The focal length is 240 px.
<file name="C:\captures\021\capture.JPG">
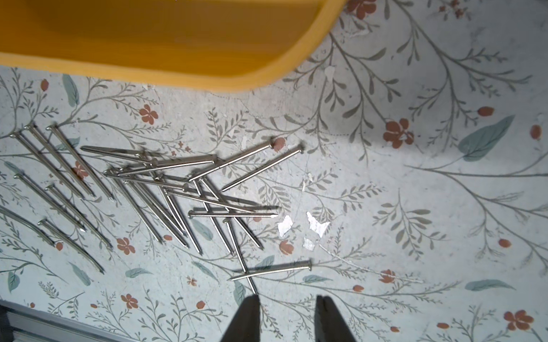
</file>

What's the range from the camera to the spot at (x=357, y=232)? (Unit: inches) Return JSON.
{"result_in": 7.0}

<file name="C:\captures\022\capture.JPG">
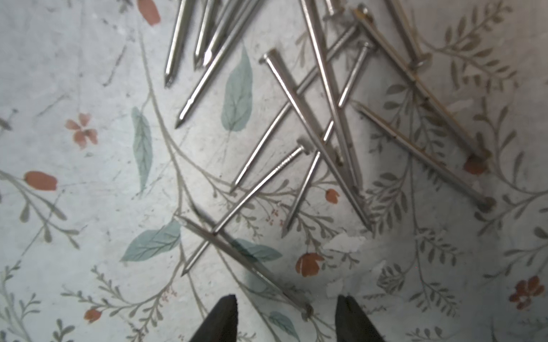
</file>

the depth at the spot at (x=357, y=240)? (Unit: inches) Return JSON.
{"result_in": 4.2}

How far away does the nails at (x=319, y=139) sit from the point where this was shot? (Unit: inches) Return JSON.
{"result_in": 3.6}

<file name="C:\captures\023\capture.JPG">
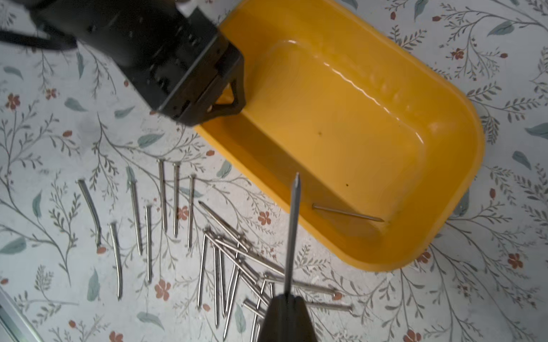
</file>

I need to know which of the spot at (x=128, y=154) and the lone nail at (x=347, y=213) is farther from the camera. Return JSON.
{"result": "spot at (x=128, y=154)"}

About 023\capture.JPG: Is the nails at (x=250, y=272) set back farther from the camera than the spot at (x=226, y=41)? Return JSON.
{"result": true}

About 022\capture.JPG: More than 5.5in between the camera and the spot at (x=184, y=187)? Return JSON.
{"result": false}

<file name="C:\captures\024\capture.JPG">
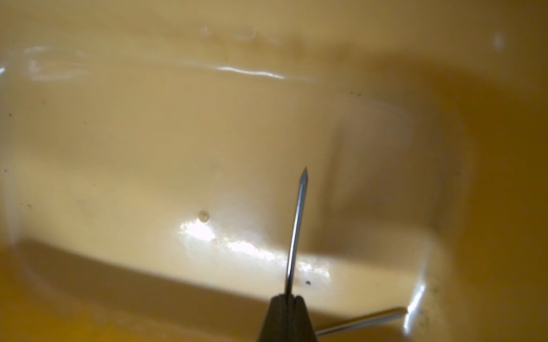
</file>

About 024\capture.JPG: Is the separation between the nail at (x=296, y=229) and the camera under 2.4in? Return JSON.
{"result": false}

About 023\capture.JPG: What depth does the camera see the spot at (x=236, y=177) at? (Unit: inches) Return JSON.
{"result_in": 10.4}

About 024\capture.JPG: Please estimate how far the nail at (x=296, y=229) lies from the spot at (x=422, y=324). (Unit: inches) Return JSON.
{"result_in": 3.0}

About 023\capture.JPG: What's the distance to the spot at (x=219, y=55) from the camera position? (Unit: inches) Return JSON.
{"result_in": 6.6}

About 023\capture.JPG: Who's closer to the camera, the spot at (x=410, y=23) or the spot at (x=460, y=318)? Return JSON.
{"result": "spot at (x=460, y=318)"}

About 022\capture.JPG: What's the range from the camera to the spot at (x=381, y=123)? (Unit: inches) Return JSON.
{"result_in": 3.5}

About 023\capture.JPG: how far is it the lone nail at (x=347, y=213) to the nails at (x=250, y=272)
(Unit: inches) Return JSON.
{"result_in": 4.5}

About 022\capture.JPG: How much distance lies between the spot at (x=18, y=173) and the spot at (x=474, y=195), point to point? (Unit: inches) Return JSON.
{"result_in": 7.1}

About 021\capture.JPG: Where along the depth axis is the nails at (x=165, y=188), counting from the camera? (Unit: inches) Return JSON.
{"result_in": 8.0}

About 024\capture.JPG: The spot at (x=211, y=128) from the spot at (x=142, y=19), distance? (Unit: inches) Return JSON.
{"result_in": 2.0}

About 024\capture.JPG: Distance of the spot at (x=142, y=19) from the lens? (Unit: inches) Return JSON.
{"result_in": 4.1}

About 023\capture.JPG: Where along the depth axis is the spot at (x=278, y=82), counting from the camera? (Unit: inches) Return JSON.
{"result_in": 10.8}

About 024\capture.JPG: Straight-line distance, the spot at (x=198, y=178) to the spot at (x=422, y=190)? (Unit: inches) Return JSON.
{"result_in": 4.0}

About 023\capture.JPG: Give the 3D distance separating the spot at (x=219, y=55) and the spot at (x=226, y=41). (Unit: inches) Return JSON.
{"result_in": 0.4}

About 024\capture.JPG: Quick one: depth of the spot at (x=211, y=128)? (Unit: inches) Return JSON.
{"result_in": 4.3}

